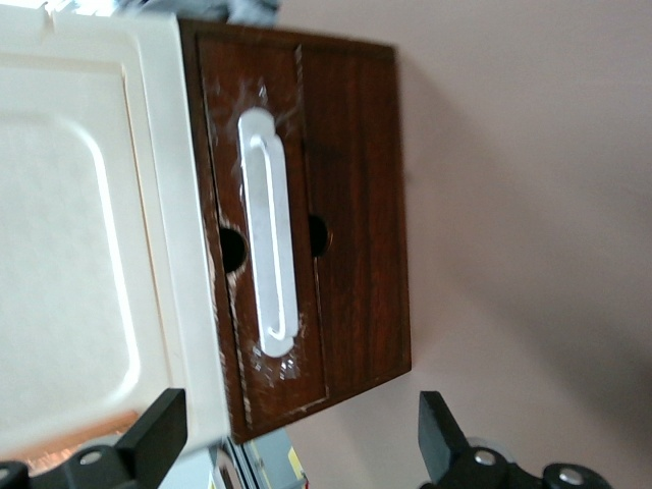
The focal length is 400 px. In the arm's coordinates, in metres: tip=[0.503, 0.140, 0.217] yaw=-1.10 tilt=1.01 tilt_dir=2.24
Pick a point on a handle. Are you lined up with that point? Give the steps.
Handle: at (261, 147)
Where the gripper would land if lowered vertically: (579, 262)
Gap right in the picture ≈ -0.171 m
Gap up in the picture ≈ 0.078 m
Picture right, in the arm's axes = (cos(yaw), sin(yaw)) = (cos(-1.10), sin(-1.10)) = (0.454, -0.891)
Picture up, in the arm's axes = (-sin(yaw), cos(yaw)) = (0.891, 0.454)
Move = gap right · picture right + gap up · picture up = -0.171 · (0.454, -0.891) + 0.078 · (0.891, 0.454) = (-0.008, 0.188) m
Target = tip + move = (0.503, 0.140) + (-0.008, 0.188) = (0.495, 0.328) m
Length of the move = √((-0.008)² + 0.188²) = 0.188 m
Lined up (within 0.02 m)? 0.188 ≥ 0.02, so no
